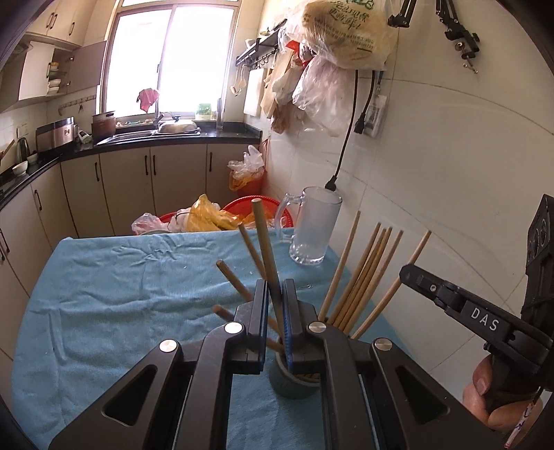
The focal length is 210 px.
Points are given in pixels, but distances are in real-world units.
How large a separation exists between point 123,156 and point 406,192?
143.0cm

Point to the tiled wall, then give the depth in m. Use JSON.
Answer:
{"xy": [450, 173], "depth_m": 0.297}

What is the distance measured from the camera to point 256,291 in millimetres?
107

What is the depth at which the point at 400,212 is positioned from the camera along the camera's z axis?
43.2 centimetres

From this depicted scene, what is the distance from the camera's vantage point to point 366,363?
62 mm

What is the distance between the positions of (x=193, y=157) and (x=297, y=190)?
73.9cm

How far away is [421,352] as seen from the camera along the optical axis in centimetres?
35.4

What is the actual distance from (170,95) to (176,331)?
186.9 cm

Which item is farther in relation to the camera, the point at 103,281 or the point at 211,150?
the point at 211,150

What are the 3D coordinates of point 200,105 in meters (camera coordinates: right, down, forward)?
(-0.632, -1.055, 1.489)

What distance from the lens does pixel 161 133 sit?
1.193m

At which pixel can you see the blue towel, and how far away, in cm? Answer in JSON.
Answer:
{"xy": [121, 277], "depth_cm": 32.0}

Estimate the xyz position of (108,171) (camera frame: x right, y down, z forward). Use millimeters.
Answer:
(-1070, -379, 1017)

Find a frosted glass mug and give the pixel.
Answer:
(313, 225)

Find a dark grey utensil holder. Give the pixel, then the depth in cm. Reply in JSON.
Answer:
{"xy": [294, 384], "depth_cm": 17.9}

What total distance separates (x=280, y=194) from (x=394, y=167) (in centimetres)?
68.8

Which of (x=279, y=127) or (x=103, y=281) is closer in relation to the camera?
(x=103, y=281)

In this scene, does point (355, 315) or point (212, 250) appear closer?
point (355, 315)

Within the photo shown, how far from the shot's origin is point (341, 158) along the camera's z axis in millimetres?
589

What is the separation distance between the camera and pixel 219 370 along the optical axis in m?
0.054

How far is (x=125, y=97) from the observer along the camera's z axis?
1.229 m
